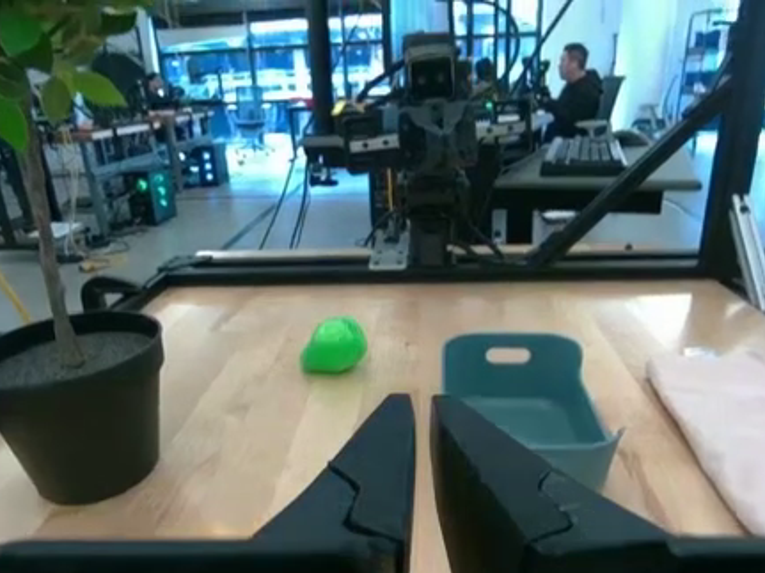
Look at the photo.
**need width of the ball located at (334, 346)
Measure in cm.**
5.4 centimeters

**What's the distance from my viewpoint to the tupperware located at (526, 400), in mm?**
450 millimeters

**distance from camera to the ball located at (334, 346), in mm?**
507 millimeters

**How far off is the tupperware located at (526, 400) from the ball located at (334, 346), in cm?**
16.9 centimeters

